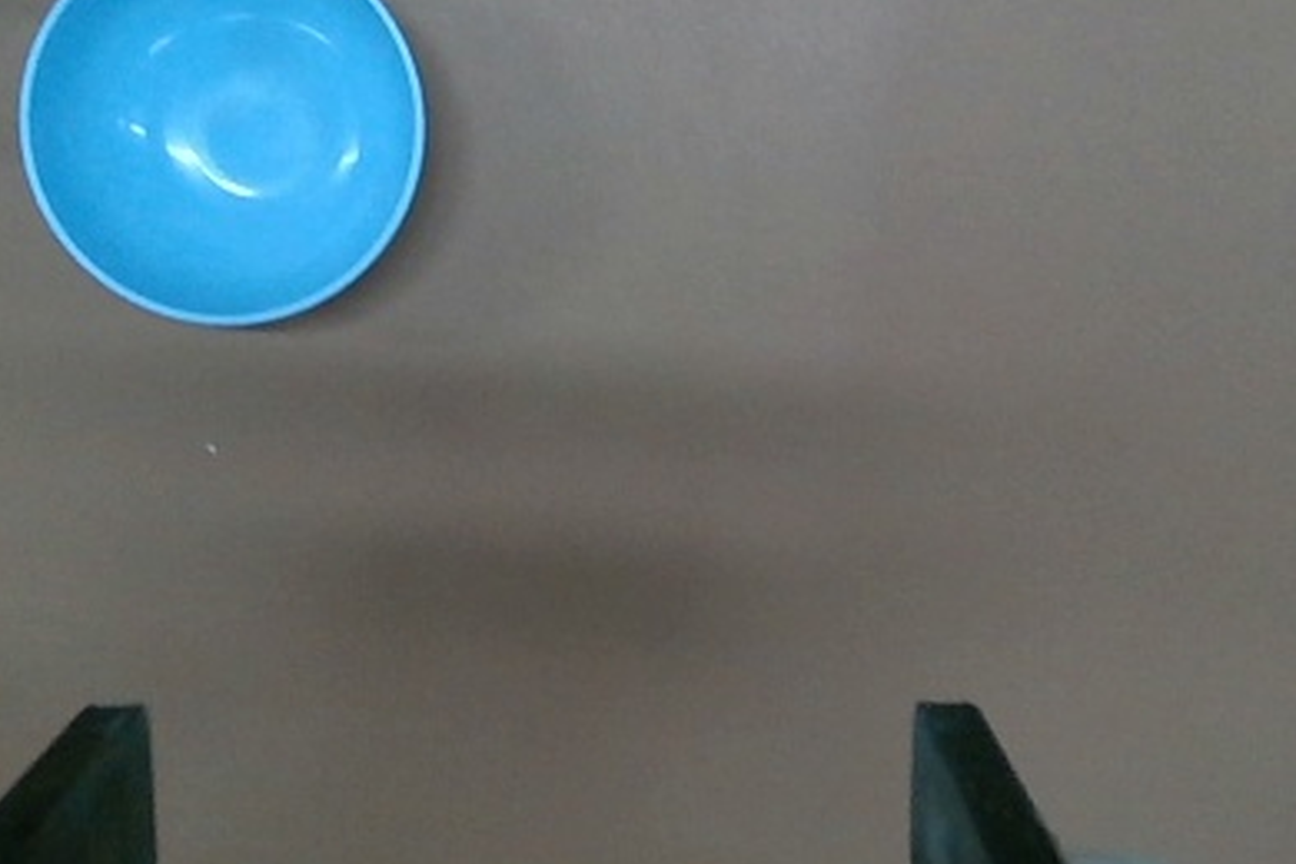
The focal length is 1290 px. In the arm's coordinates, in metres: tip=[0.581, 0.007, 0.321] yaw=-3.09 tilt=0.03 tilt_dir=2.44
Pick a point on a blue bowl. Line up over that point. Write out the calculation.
Blue bowl: pixel (220, 111)
Spot straight below the gripper: (572, 313)
Offset right in the picture ~ -0.124 m
Offset up in the picture ~ 0.080 m
Picture right, in the arm's axes = (cos(yaw), sin(yaw)) = (cos(-3.09), sin(-3.09)) = (-0.999, -0.052)
Picture up, in the arm's axes = (-sin(yaw), cos(yaw)) = (0.052, -0.999)
Move = offset right * picture right + offset up * picture up = -0.124 * (-0.999, -0.052) + 0.080 * (0.052, -0.999) = (0.128, -0.073) m
New position = tip + move = (0.581, 0.007) + (0.128, -0.073) = (0.709, -0.066) m
Length of the move = sqrt(0.128**2 + (-0.073)**2) = 0.147 m
Lined up to begin with (within 0.02 m)? 0.147 >= 0.02, so no
